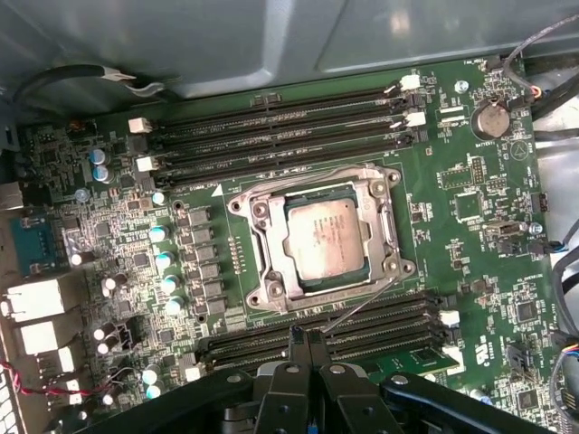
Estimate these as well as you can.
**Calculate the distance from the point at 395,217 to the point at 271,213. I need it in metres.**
Approximately 0.076m.

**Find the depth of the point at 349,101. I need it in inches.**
Approximately 8.2in.

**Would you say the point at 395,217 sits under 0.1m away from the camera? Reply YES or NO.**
NO.

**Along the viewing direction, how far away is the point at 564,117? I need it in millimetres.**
Approximately 244mm.

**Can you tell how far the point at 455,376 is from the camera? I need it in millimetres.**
Approximately 228mm.

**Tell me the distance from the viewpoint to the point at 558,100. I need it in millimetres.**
Approximately 235mm.

